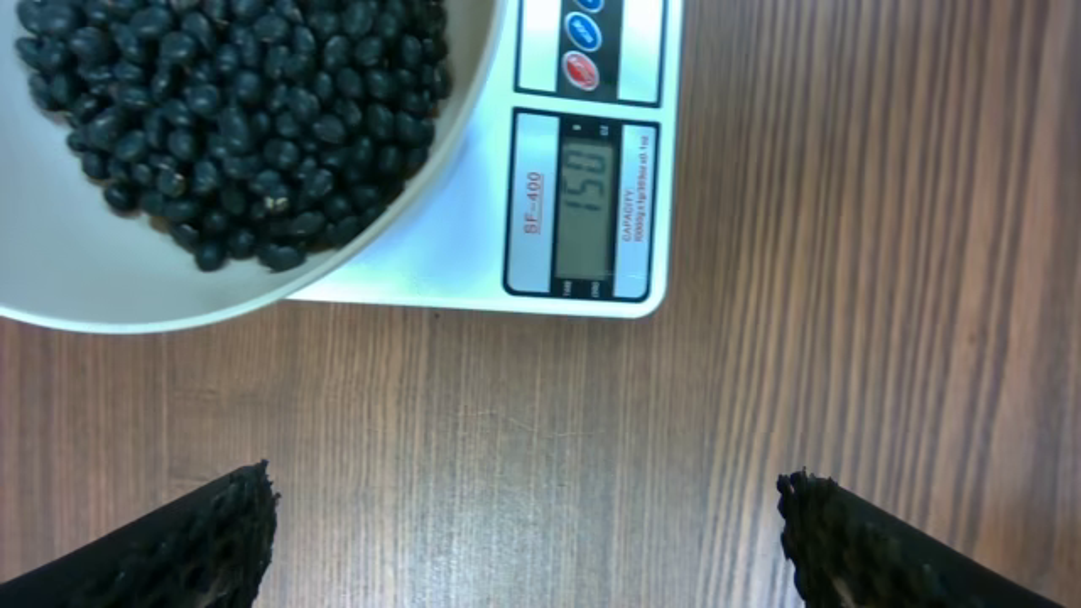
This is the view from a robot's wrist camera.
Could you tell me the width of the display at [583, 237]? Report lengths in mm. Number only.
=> 19
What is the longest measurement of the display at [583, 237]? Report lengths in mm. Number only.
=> 51
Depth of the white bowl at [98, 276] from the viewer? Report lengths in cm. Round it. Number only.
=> 15
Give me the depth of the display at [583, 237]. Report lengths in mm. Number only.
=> 202
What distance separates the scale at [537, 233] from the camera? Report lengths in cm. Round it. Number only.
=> 20
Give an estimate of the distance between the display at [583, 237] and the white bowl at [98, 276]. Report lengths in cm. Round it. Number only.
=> 15
